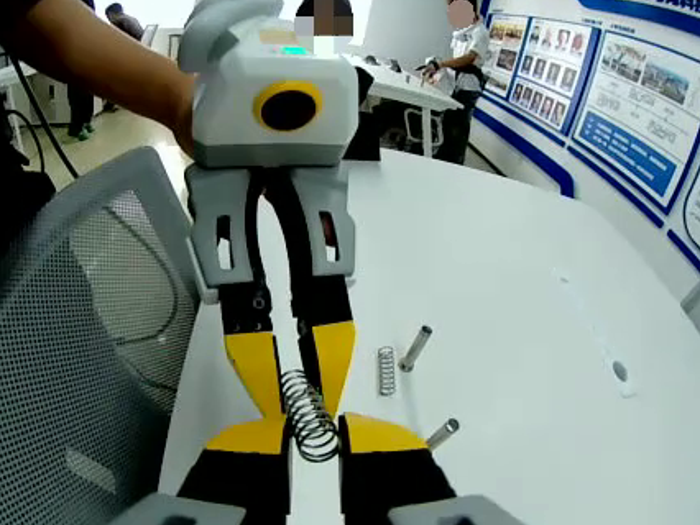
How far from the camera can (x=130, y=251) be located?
11.73 inches

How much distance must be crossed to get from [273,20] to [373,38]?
4.816 meters

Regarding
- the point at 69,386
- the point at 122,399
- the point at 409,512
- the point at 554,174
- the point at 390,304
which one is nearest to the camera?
the point at 409,512

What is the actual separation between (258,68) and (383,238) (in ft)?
1.408

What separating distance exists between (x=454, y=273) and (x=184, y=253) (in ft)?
1.224

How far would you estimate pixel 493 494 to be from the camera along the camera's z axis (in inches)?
9.62

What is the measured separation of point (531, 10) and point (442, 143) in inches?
87.17

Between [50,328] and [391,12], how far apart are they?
4971 millimetres

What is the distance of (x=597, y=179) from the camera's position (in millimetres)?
2163

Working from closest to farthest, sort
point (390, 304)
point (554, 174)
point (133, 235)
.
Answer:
point (133, 235)
point (390, 304)
point (554, 174)

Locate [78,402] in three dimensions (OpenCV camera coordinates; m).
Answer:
(-0.213, 0.116, 0.196)

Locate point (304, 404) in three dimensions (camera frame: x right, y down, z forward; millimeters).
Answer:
(-18, 60, 137)

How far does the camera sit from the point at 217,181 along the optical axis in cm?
15.5

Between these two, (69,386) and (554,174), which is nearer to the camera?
(69,386)

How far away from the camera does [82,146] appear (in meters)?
2.218

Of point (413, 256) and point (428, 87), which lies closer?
point (413, 256)

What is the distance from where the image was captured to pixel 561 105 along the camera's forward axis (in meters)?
2.508

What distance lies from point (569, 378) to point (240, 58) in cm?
48.8

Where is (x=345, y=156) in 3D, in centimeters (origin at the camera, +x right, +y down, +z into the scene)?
(-0.7, -23.9, 75.8)

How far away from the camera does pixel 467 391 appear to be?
0.338 meters

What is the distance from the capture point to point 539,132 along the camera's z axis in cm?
285.1

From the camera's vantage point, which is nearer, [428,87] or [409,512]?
[409,512]

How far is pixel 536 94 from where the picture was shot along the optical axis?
284.7cm
